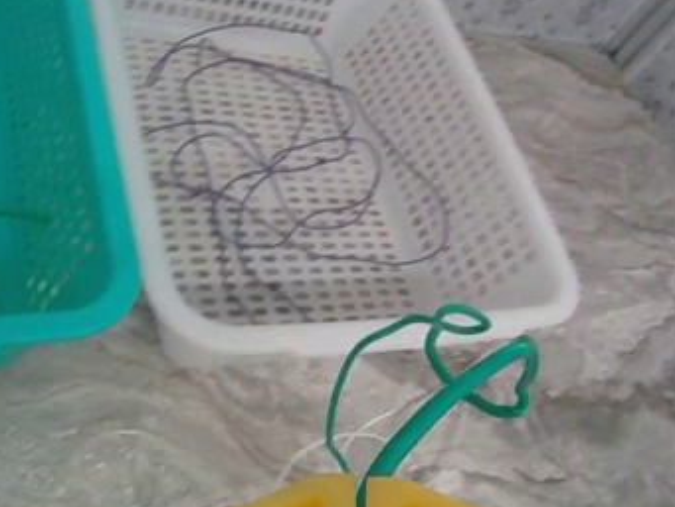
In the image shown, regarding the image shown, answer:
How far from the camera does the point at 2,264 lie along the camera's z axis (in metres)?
0.43

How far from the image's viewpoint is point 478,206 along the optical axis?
20.55 inches

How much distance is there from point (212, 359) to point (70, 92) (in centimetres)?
16.1

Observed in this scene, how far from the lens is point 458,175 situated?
0.54 metres

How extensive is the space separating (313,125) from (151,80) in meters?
0.12

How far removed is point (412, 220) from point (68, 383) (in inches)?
10.44

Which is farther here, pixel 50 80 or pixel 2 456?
pixel 50 80

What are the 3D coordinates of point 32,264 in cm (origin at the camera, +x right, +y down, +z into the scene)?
(-16.1, 0.6, 41.3)

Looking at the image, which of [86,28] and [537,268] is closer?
[86,28]

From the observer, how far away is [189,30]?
23.10 inches

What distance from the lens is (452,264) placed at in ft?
1.75

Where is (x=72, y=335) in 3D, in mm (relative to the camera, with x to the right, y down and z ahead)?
(-107, 33, 315)

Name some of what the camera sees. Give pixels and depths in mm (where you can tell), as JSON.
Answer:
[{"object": "green cable", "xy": [410, 422]}, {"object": "white basket", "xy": [497, 179], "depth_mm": 511}, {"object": "teal basket", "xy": [92, 129], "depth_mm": 371}]

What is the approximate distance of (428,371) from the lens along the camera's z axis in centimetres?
51.8

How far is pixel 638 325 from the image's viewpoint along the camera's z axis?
640 mm

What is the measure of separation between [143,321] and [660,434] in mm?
389

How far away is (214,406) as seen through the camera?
0.44 m

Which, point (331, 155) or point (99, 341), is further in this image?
point (331, 155)
